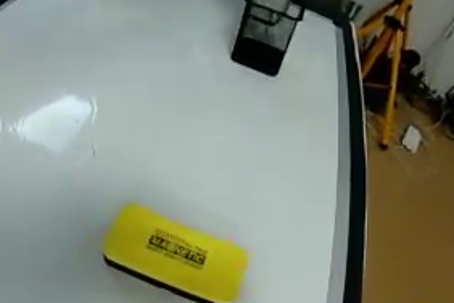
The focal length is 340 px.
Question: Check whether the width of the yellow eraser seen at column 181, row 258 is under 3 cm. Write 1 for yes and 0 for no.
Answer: 0

